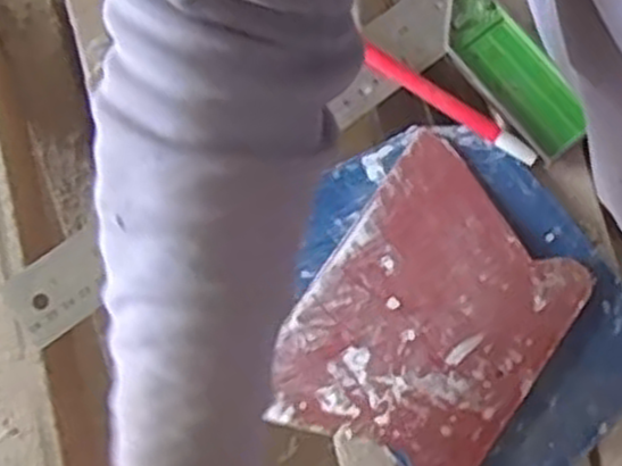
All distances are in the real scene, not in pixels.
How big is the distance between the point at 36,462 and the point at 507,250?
0.868 ft

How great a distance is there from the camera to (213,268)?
29.9 cm

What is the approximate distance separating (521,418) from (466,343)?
0.153ft

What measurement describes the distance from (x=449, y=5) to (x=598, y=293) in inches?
6.95

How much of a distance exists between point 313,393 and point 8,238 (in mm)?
186

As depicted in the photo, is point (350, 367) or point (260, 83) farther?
point (350, 367)

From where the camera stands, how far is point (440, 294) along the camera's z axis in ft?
1.498

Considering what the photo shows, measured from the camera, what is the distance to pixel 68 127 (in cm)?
57.4

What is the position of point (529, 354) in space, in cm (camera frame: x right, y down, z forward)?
(11.1, 6.1, 44.4)

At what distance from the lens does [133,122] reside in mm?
303

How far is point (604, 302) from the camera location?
0.450m

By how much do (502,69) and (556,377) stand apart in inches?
6.59

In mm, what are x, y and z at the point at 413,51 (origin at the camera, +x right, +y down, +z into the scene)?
(56, -100, 481)

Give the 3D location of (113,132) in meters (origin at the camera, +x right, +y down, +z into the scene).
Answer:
(-0.068, -0.035, 0.309)

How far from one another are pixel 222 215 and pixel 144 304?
0.040m

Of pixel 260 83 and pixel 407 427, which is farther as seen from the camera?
pixel 407 427

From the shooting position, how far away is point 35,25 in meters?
0.541

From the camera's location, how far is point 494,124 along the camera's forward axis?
46.1 cm

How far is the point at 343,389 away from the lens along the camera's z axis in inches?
17.86

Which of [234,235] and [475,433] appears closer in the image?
[234,235]

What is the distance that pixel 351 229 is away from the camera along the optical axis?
470mm
